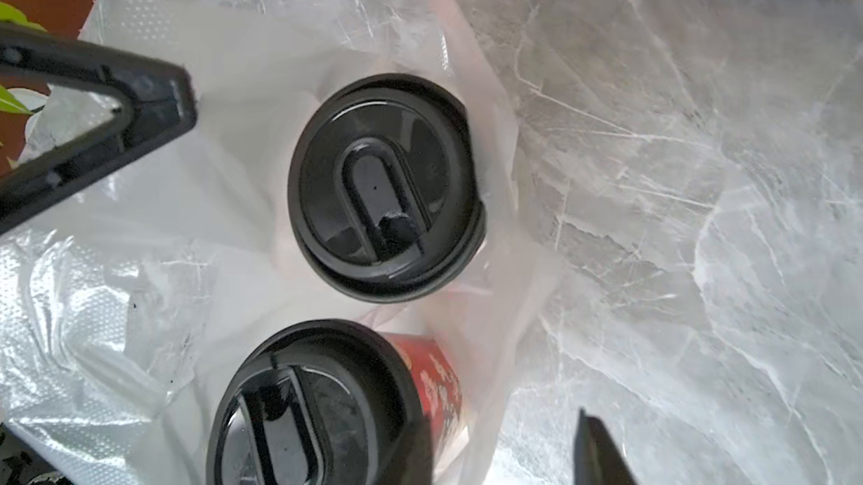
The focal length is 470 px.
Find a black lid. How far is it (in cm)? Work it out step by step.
Position in the image: (383, 193)
Edges: (289, 208), (474, 171)
Apparent size = √((474 - 289)² + (208 - 171)²) = 189 px
Actual size ≈ 8.2 cm
Distance from the camera = focal length × actual size / apparent size = 470 × 8.2 / 189 = 20.4 cm
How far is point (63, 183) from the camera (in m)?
0.11
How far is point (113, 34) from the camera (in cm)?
49.2
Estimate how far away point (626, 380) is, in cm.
31.8
